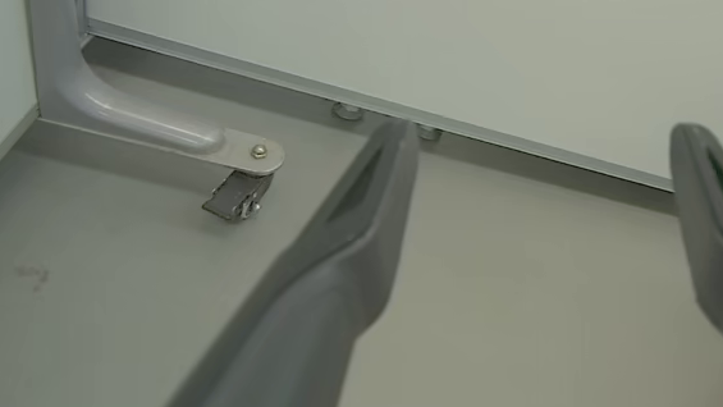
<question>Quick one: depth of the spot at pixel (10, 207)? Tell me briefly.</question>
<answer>The depth is 64.6 centimetres.</answer>
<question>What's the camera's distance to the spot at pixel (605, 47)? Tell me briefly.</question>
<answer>It's about 62.1 centimetres away.</answer>
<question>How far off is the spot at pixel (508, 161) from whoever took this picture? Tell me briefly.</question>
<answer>I'd estimate 82.3 centimetres.</answer>
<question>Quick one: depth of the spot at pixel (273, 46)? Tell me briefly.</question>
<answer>It's 68.8 centimetres away.</answer>
